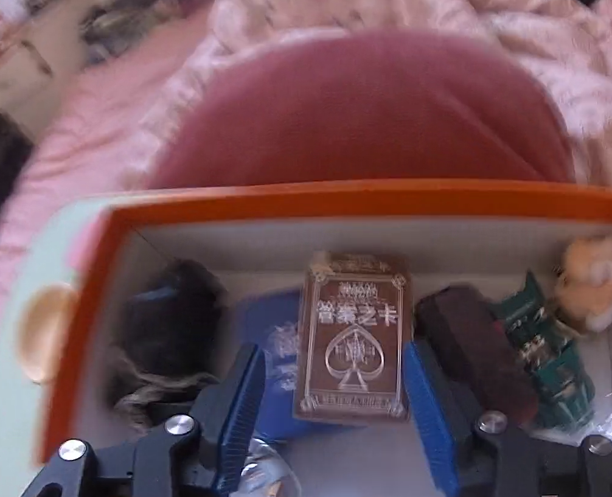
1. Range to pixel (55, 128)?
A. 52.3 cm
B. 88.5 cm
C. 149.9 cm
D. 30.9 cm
B
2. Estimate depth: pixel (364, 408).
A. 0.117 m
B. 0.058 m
A
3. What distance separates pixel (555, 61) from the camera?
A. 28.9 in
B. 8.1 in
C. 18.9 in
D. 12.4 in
D
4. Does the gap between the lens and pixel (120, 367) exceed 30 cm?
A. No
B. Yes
A
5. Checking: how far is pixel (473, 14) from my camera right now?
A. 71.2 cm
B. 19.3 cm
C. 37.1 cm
C
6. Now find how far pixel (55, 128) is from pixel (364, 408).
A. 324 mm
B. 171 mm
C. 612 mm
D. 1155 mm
D
